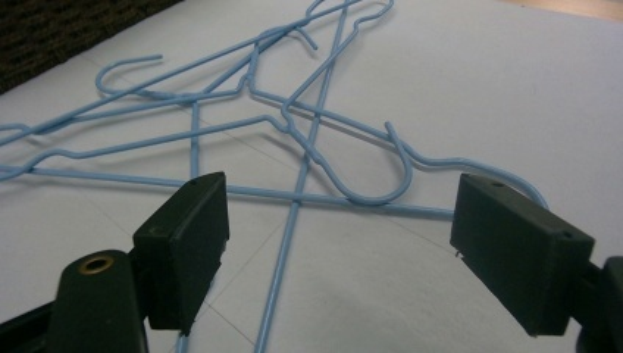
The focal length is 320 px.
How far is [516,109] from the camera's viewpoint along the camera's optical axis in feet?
0.755

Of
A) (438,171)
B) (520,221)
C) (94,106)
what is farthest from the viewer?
(94,106)

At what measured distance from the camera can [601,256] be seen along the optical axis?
160mm

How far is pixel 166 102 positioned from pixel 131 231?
0.115 metres

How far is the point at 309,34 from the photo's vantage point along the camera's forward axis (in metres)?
0.315

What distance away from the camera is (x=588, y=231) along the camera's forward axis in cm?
16.8

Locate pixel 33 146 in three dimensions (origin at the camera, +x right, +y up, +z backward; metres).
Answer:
(-0.209, 0.022, -0.239)

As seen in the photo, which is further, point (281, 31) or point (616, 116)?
point (281, 31)

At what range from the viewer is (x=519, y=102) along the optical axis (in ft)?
0.771

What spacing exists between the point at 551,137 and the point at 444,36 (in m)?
0.140

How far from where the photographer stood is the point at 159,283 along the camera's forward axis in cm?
6.6

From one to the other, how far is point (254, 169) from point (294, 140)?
1.43 inches

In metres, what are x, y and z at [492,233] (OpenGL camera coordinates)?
(0.047, -0.015, -0.082)

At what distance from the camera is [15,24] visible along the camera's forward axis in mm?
272

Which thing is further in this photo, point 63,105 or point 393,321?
point 63,105

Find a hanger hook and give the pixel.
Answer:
(368, 200)

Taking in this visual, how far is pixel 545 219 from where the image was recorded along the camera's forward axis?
0.231ft

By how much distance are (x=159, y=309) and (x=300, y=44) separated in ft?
0.927
